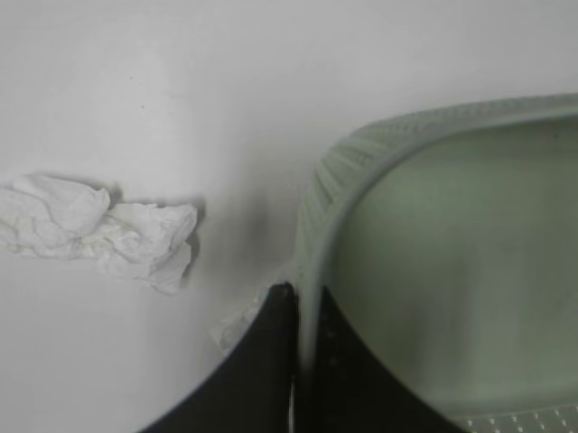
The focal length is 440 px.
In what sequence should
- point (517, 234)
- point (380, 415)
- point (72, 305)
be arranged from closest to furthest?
1. point (380, 415)
2. point (517, 234)
3. point (72, 305)

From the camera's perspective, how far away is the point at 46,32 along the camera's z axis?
0.655 ft

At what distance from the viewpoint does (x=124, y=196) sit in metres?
0.214

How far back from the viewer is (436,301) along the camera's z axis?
7.24 inches

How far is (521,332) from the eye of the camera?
0.639 feet

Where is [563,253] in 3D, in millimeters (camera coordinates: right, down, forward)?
(116, 21, 192)

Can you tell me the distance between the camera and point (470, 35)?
232mm

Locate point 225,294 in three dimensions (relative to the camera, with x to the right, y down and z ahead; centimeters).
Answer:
(-3.4, 4.6, 22.7)

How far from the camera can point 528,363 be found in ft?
0.651

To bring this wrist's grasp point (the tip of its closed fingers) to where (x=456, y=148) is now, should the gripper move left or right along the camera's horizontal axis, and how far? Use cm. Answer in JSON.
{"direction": "right", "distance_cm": 6.2}

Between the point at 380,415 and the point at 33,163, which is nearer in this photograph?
the point at 380,415

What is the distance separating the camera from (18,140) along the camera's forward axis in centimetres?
20.3

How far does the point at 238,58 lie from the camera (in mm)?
215

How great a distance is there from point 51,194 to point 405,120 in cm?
16.5

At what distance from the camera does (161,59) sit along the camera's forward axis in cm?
21.0

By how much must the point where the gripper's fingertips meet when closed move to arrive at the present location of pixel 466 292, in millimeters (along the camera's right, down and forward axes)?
(71, 5, 66)

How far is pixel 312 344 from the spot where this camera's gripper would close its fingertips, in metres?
0.029

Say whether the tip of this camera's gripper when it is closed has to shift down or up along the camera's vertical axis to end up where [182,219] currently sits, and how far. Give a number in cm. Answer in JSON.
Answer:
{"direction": "up", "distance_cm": 2.5}

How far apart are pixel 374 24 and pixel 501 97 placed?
0.079 metres

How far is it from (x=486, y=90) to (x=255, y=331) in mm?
201

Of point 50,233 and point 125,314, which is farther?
point 125,314

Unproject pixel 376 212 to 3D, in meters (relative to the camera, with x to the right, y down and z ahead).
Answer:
(0.033, 0.003, 0.172)

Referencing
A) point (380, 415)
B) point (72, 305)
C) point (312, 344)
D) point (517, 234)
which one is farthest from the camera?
point (72, 305)

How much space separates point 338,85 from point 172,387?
0.577ft

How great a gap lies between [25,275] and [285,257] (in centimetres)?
12.3

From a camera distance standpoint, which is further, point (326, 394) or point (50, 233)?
point (50, 233)

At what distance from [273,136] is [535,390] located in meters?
0.168
